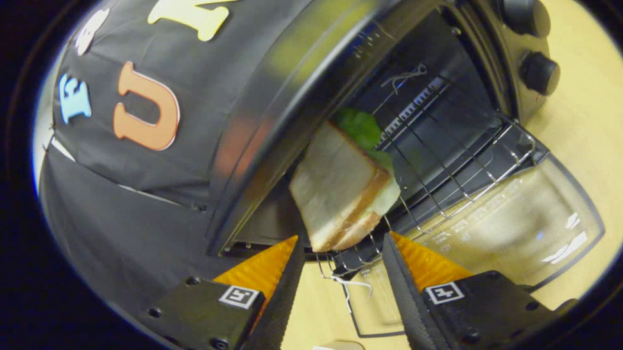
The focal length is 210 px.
What distance is the spot at pixel (361,277) from the camera at? Answer in mm. Tell me briefly. The spot at pixel (361,277) lies at roughly 229 mm from the camera.
What's the depth of the spot at pixel (198,123) in this frame? Answer in mm. Tell me briefly. From the viewpoint of this photo, the spot at pixel (198,123) is 529 mm away.
please estimate depth for the spot at pixel (367,278)
Answer in mm. Tell me briefly. Seen from the camera, the spot at pixel (367,278) lies at a depth of 220 mm.
